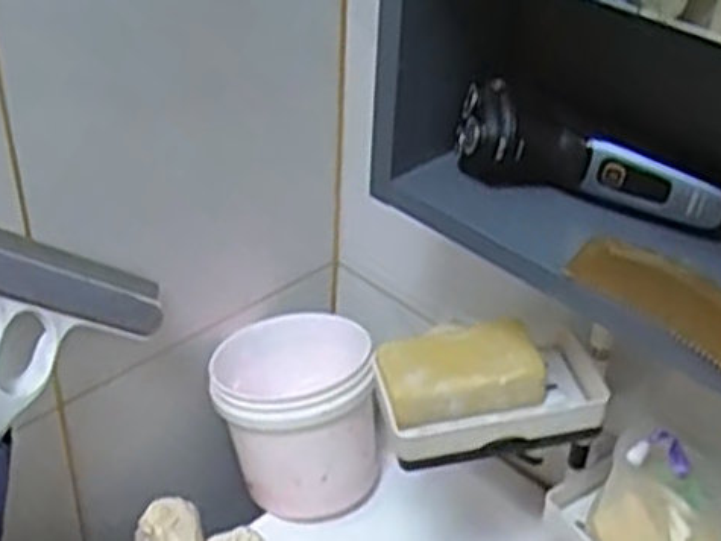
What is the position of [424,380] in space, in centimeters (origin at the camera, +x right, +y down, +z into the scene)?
(3.7, 6.3, 57.1)

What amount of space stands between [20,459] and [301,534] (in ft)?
0.721

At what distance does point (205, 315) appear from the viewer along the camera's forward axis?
751mm

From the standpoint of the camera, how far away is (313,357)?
80.5 cm

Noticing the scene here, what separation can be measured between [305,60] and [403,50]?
0.628ft

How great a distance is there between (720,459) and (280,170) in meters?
0.362

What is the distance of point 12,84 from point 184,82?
0.411 feet

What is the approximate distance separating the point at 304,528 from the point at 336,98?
0.322 m

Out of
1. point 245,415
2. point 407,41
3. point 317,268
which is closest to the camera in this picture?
point 407,41

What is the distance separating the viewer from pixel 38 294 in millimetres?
602

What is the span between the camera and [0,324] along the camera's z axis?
1.872 feet

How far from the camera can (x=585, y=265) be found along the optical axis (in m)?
0.506

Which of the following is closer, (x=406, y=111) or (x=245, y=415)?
(x=406, y=111)

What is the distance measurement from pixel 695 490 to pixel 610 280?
0.176 metres

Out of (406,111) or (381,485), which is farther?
(381,485)

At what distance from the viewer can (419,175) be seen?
0.578 metres

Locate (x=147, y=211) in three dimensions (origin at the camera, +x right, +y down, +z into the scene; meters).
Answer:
(-0.145, -0.040, 0.668)

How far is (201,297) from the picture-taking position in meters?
0.739

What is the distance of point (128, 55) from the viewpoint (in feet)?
1.957

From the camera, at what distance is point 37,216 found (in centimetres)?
59.8

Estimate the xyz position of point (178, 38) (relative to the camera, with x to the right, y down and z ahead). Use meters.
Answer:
(-0.115, -0.147, 0.622)

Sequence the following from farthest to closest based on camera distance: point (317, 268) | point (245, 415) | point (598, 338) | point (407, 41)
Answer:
point (317, 268)
point (245, 415)
point (598, 338)
point (407, 41)

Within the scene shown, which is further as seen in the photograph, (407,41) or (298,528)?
(298,528)
